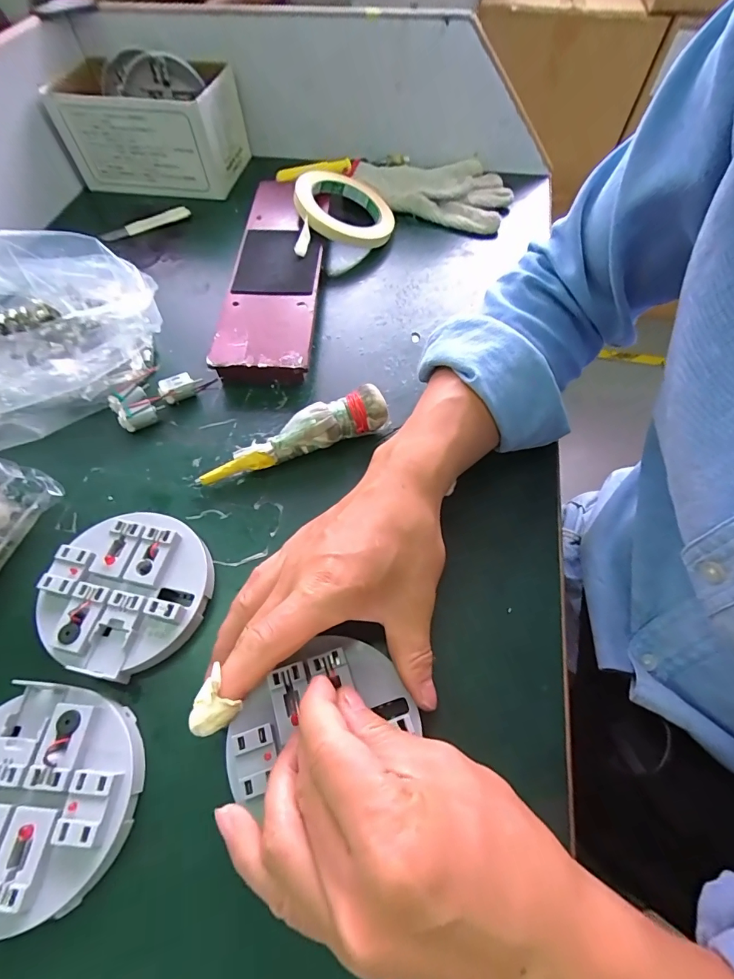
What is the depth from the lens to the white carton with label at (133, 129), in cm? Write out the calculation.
Edge pixels: (49, 118), (245, 125)
Actual size parallel to the image plane ≈ 23.6 cm
Size in the image = √((245 − 49)² + (125 − 118)²) = 196 px
Focal length ≈ 430 px
Depth = focal length × actual size / size in the image = 430 × 23.6 / 196 = 51.8 cm
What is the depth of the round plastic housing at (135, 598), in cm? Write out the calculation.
Edge pixels: (36, 598), (212, 598)
Actual size parallel to the image plane ≈ 11.4 cm
Size in the image = 212 − 36 = 176 px
Depth = focal length × actual size / size in the image = 430 × 11.4 / 176 = 27.9 cm
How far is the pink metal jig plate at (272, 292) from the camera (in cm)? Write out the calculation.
Edge pixels: (291, 184), (233, 380)
Actual size parallel to the image plane ≈ 20.4 cm
Size in the image = √((291 − 233)² + (380 − 184)²) = 204 px
Depth = focal length × actual size / size in the image = 430 × 20.4 / 204 = 43.0 cm
